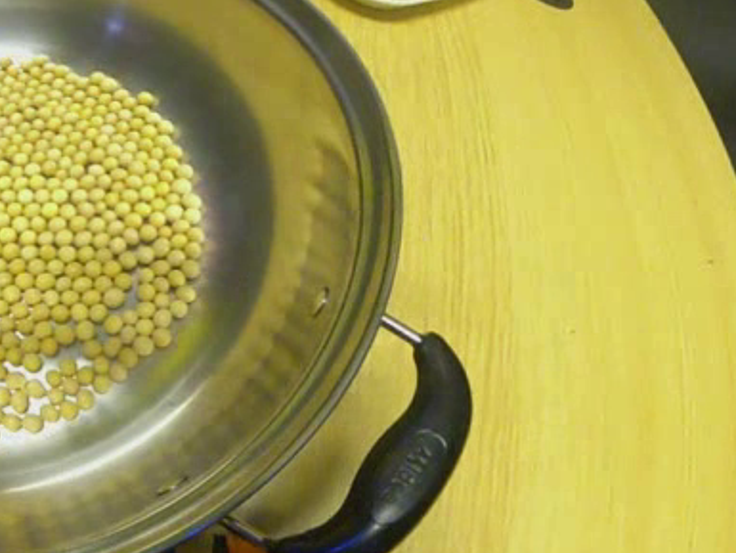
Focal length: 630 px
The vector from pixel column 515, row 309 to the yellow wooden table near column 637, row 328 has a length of 7.3 centimeters.
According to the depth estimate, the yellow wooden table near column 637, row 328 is 27.0 centimeters from the camera.
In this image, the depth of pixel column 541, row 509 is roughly 21.1 centimeters.
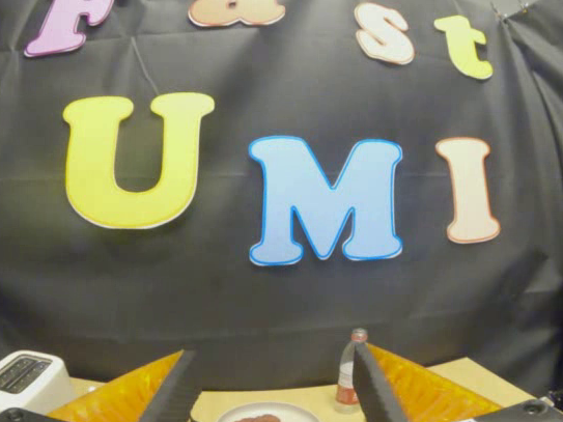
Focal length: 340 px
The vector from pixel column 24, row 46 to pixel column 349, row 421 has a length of 137.8 centimeters.
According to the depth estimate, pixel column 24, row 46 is 62.2 centimeters from the camera.
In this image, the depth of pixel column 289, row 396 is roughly 67.4 centimeters.
